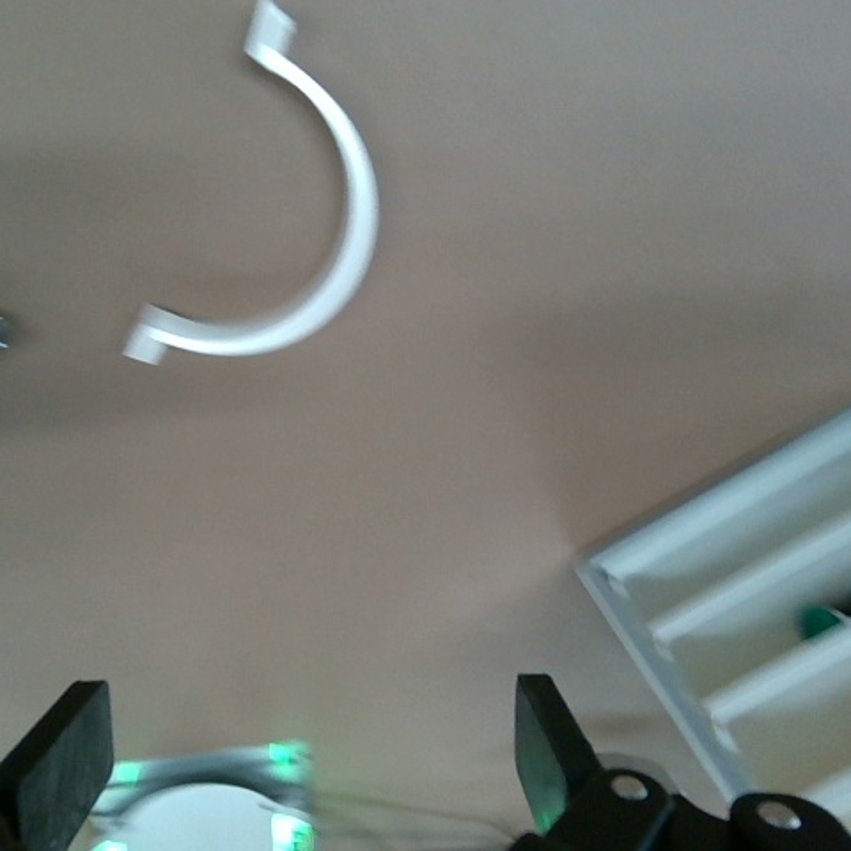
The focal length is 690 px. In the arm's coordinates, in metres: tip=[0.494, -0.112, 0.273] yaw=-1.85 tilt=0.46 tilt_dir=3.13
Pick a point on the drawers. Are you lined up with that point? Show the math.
Drawers: pixel (782, 569)
Going straight down, the gripper lands at: (275, 300)
Error right in the picture ≈ 0.311 m
Error up in the picture ≈ -0.172 m
Picture right, in the arm's axes = (cos(yaw), sin(yaw)) = (cos(-1.85), sin(-1.85)) = (-0.276, -0.961)
Picture up, in the arm's axes = (-sin(yaw), cos(yaw)) = (0.961, -0.276)
Move = error right * picture right + error up * picture up = 0.311 * (-0.276, -0.961) + (-0.172) * (0.961, -0.276) = (-0.251, -0.251) m
Target = tip + move = (0.494, -0.112) + (-0.251, -0.251) = (0.243, -0.363) m
Distance to move = sqrt((-0.251)^2 + (-0.251)^2) = 0.355 m
Lined up (within 0.02 m)? 0.355 >= 0.02, so no
